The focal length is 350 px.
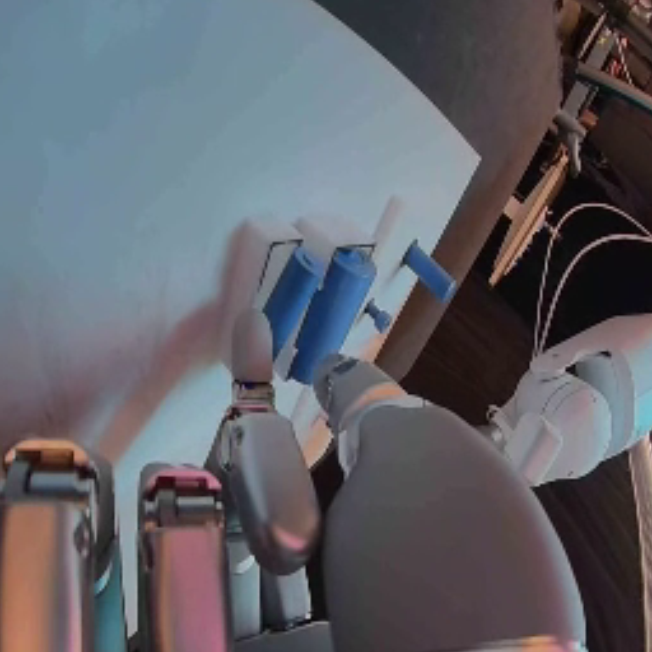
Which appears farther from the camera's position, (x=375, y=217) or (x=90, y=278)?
(x=375, y=217)

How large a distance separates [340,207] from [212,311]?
74 millimetres

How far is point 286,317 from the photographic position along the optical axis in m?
0.14

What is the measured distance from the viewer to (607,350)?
295mm

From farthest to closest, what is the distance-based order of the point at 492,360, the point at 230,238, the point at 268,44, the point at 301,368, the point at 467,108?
the point at 492,360
the point at 467,108
the point at 301,368
the point at 230,238
the point at 268,44

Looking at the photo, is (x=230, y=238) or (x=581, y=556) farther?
(x=581, y=556)

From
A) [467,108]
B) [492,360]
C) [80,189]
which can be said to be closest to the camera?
[80,189]

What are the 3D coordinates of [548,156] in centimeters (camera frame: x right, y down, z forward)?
(100.1, -66.9, 136.5)

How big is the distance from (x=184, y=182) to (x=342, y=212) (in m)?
0.09

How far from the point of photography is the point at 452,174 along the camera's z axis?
265 mm

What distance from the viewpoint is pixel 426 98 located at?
17.7cm

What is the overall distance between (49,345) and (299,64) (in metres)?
0.10

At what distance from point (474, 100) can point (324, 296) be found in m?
0.19

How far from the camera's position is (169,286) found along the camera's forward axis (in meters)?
0.11

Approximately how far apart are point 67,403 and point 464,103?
0.27 meters

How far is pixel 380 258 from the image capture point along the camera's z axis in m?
0.23

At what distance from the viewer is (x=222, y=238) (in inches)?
4.69

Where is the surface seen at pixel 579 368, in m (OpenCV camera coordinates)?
(0.263, 0.021, 0.303)

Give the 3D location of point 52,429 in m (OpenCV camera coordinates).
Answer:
(-0.091, 0.023, 0.090)

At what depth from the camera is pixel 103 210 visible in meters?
0.08

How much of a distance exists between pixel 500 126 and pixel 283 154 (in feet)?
0.99

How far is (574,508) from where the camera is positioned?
139.3cm

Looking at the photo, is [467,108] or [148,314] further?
[467,108]
